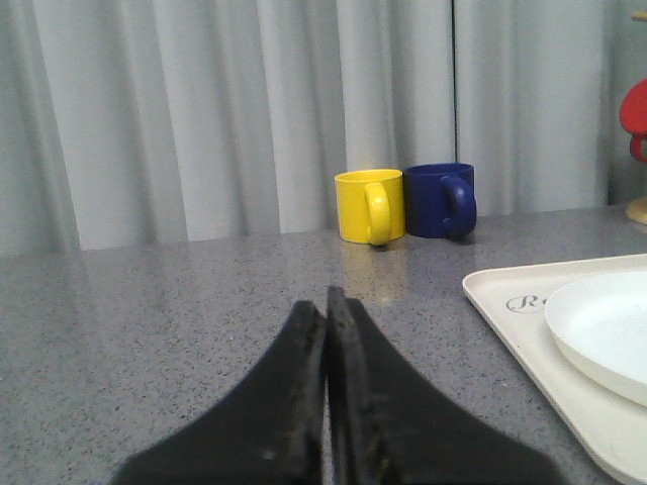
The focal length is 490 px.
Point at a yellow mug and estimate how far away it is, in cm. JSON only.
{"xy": [369, 194], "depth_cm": 59.0}
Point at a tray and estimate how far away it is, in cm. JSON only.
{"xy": [605, 421], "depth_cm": 26.5}
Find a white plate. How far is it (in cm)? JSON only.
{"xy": [596, 315], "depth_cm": 37.4}
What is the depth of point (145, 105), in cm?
70.8
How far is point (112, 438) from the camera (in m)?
0.29
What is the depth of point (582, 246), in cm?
54.2
